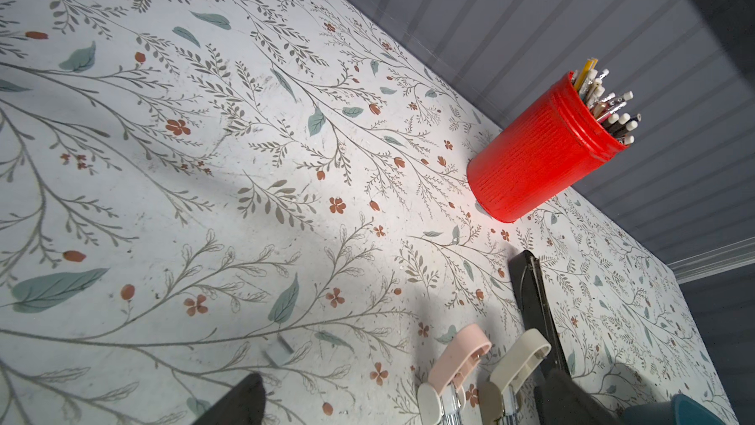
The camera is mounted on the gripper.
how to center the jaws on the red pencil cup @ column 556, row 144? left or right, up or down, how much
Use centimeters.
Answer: Right 16.6 cm and up 2.5 cm.
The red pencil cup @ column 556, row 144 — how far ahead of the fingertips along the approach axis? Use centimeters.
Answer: About 24.3 cm.
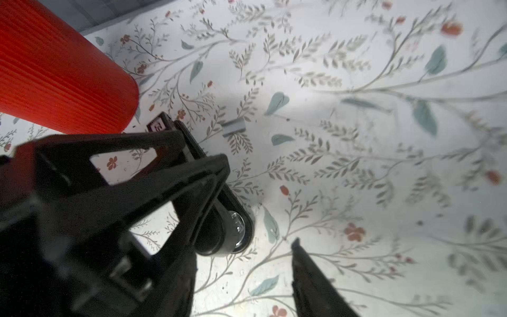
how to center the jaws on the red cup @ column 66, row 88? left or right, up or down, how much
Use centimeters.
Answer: Left 16.7 cm and up 6.4 cm.
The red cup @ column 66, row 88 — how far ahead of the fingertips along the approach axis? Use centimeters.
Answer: About 11.7 cm.
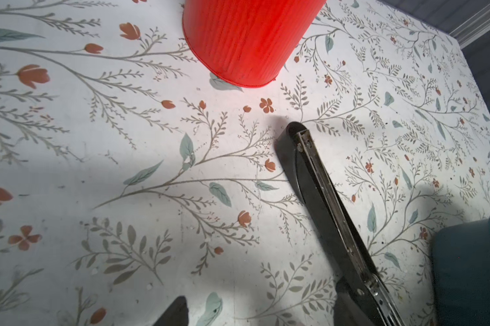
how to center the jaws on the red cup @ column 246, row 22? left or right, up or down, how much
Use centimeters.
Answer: Left 0.8 cm and up 11.2 cm.
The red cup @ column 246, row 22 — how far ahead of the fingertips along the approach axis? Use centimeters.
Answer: About 13.1 cm.
